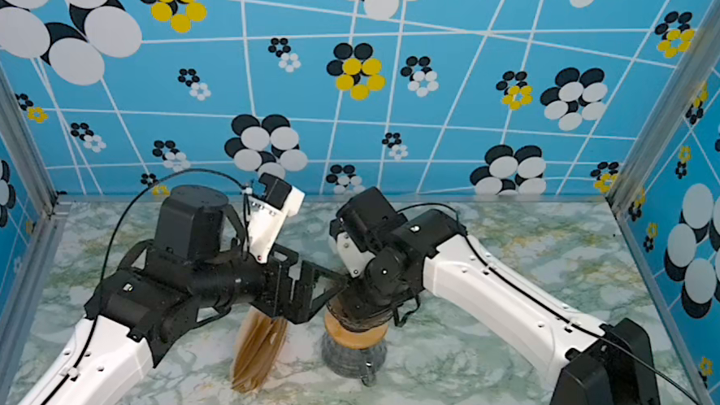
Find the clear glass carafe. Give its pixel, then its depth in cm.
(365, 363), 90.1 cm
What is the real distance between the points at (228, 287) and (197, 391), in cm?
40.5
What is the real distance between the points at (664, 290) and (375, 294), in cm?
69.0
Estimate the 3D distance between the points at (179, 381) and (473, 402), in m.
0.47
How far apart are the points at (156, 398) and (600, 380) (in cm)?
67.1
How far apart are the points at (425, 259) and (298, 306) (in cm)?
14.3
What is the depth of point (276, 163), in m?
1.21
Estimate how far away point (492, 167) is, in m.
1.22
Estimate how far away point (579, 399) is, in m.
0.51
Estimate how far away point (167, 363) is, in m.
0.99
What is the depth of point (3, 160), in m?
1.11
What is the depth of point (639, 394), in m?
0.53
